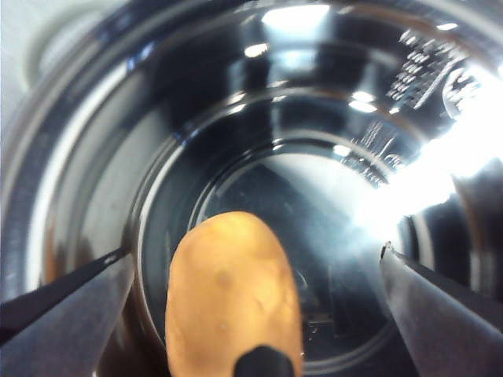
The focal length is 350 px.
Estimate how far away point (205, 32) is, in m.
0.172
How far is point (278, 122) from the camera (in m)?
0.234
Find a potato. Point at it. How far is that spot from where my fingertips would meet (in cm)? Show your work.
Where the fingertips would meet: at (257, 255), depth ≈ 13.4 cm
Potato: at (232, 294), depth ≈ 13.8 cm
Ahead = object depth − fingertip depth = 13.8 − 13.4 = 0.4 cm
Right of the fingertips ≈ -1.0 cm
Down from the fingertips ≈ 1.6 cm
Straight-line distance = √(ahead² + right² + down²) = √(0.4² + (-1.0)² + 1.6²) = 1.9 cm
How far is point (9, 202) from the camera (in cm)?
14.1
